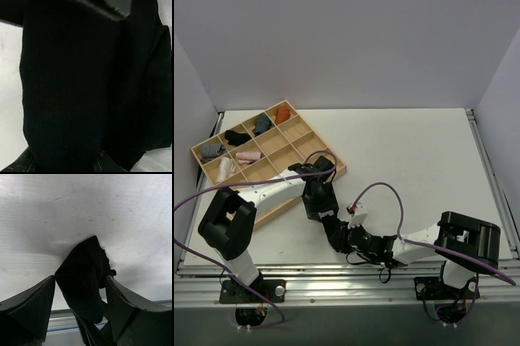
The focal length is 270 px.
dist the fabric at (x=68, y=84) to the spot at (x=114, y=30): 3.7 centimetres
dist the spot at (x=165, y=50) to the spot at (x=1, y=125): 12.6 centimetres
dist the spot at (x=94, y=13) to the spot at (x=87, y=141): 5.7 centimetres
dist the spot at (x=69, y=65) to the spot at (x=141, y=7): 6.0 centimetres
the spot at (x=141, y=7) observed depth: 14.9 centimetres
range to the fabric at (x=68, y=84): 11.2 centimetres
